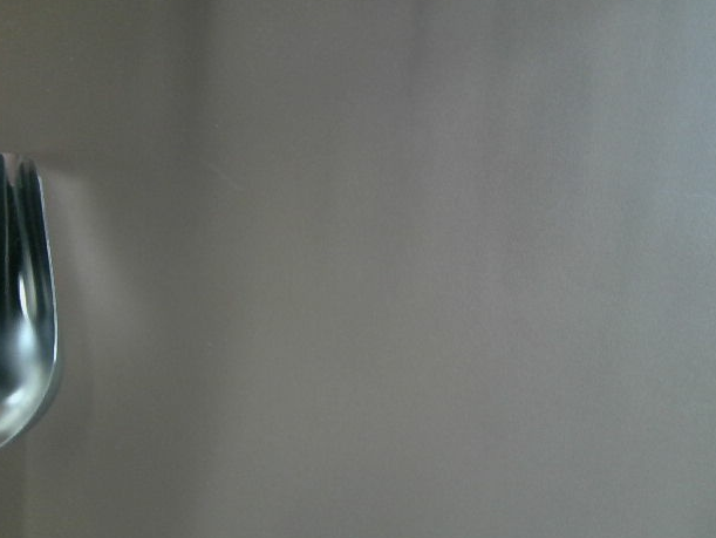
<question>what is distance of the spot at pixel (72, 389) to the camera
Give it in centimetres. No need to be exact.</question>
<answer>Depth: 29 cm.</answer>
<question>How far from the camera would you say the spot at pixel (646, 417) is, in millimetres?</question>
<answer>Around 302 mm.</answer>
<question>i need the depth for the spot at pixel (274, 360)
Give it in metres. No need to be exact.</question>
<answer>I'd estimate 0.29 m.</answer>
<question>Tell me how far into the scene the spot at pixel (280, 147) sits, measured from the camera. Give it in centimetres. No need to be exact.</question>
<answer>Maybe 28 cm.</answer>
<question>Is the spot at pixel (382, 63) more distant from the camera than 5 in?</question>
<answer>yes</answer>
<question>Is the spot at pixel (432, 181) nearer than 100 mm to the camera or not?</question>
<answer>no</answer>
